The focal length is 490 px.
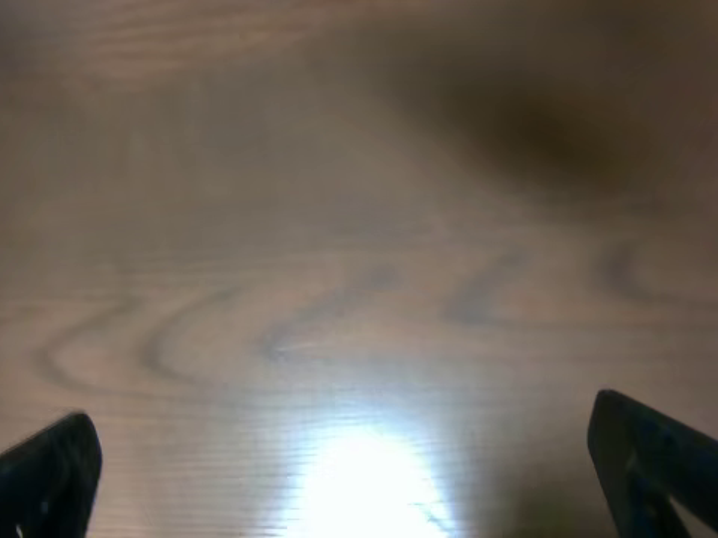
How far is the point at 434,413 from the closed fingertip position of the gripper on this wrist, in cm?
24.9

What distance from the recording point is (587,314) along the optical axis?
31.8 cm

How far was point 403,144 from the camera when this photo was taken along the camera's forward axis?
0.346m

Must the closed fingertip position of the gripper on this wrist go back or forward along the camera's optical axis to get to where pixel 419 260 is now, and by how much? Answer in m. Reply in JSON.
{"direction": "forward", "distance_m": 0.243}

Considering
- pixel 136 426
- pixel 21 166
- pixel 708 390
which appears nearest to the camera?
pixel 708 390

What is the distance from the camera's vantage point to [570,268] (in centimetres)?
32.2

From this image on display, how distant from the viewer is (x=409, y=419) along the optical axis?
331mm

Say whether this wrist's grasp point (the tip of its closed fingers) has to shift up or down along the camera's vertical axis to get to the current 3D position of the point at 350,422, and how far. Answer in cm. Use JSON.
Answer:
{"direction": "down", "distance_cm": 7.2}

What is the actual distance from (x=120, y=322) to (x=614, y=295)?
355 mm

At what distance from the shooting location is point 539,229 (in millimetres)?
327

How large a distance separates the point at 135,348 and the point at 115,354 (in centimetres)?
1.8

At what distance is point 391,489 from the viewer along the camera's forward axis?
33.0 centimetres

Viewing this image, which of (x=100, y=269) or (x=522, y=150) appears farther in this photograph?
(x=100, y=269)

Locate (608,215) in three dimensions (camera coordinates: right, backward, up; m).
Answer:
(0.160, -0.321, 0.034)

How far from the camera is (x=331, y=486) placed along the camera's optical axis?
1.103 feet

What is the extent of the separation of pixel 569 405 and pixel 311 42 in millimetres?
312

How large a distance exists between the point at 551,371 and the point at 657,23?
0.779 feet

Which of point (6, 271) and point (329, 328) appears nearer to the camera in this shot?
point (329, 328)

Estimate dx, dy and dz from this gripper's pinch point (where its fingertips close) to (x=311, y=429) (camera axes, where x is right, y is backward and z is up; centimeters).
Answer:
(-2.8, -24.6, -7.9)

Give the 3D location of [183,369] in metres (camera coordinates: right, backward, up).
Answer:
(-0.133, -0.360, -0.076)

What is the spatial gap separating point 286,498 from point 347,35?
34.0 cm

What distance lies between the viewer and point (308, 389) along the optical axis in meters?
0.344

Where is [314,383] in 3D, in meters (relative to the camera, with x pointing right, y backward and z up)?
(-0.032, -0.343, -0.081)

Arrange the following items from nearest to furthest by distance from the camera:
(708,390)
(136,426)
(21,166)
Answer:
(708,390), (136,426), (21,166)

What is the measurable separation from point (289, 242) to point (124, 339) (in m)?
0.153

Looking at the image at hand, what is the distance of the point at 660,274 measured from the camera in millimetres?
313

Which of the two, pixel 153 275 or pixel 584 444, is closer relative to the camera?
pixel 584 444
